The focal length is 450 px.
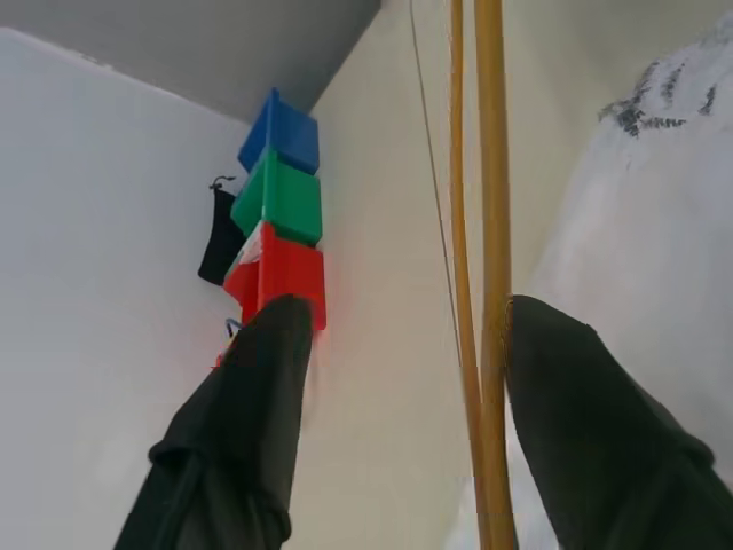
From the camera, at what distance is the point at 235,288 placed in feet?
1.944

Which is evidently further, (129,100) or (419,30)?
(129,100)

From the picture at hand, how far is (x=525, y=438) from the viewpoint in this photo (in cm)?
7.9

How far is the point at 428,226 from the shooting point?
366mm

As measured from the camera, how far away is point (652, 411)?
0.217 ft

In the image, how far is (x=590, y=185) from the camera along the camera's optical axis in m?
0.201

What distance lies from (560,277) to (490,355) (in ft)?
0.451

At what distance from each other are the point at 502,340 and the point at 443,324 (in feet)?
0.771

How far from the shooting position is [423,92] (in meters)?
0.427

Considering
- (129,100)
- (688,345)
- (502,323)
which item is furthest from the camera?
(129,100)

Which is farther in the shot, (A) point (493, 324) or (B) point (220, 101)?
(B) point (220, 101)

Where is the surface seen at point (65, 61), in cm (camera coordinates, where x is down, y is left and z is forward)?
(-35.0, 48.4, 71.9)

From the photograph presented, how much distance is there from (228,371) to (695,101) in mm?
195

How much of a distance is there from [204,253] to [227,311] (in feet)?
0.318

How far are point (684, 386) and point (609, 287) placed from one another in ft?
0.150

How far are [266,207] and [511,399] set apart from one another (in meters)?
0.482

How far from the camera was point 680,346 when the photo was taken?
0.165m

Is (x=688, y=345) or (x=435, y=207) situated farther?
(x=435, y=207)

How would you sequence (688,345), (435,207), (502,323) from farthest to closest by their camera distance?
(435,207), (688,345), (502,323)

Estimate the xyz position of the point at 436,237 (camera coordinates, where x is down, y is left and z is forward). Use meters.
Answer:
(-0.031, -0.054, 0.352)

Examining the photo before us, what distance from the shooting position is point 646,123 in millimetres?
184

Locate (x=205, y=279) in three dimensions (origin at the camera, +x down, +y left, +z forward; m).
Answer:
(0.002, 0.237, 0.667)

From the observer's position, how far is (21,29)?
26.91 inches
